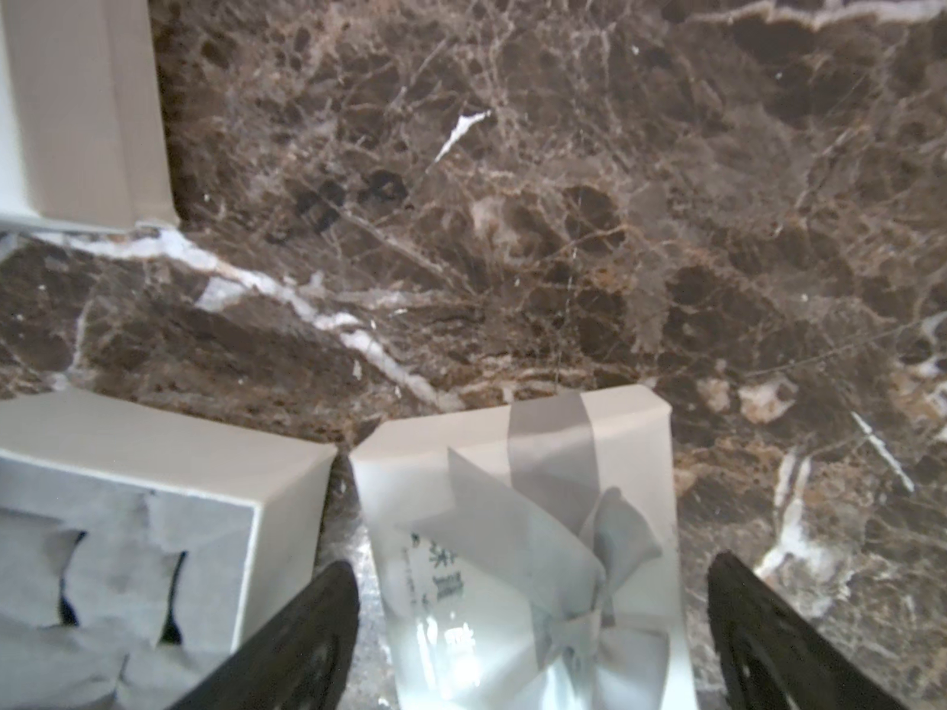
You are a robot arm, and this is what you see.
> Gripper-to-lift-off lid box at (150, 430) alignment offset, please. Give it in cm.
9.5 centimetres left, 2.8 centimetres up
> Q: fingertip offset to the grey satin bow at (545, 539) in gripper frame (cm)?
0.3 centimetres right, 1.6 centimetres up, 0.2 centimetres back
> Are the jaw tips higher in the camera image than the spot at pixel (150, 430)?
no
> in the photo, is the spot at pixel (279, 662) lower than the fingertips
yes
